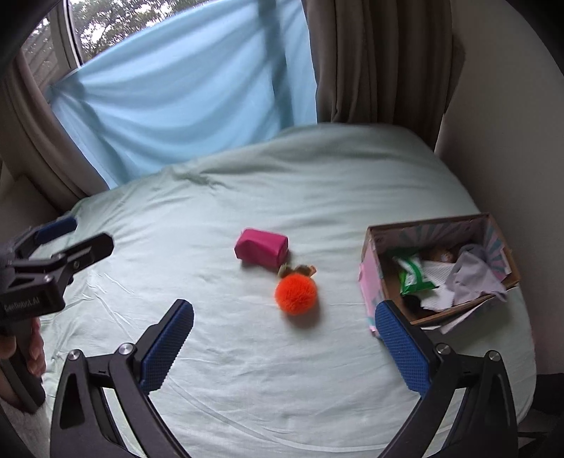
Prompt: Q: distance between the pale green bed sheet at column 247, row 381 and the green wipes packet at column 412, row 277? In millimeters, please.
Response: 319 millimeters

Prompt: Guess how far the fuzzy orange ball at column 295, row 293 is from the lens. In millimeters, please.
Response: 325 millimeters

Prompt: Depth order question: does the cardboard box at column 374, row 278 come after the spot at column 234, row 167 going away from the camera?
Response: no

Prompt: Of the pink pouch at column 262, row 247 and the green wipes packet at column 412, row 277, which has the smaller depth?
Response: the green wipes packet

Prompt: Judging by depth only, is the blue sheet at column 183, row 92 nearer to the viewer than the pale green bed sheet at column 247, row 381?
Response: no

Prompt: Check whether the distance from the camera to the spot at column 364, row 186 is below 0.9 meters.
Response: yes

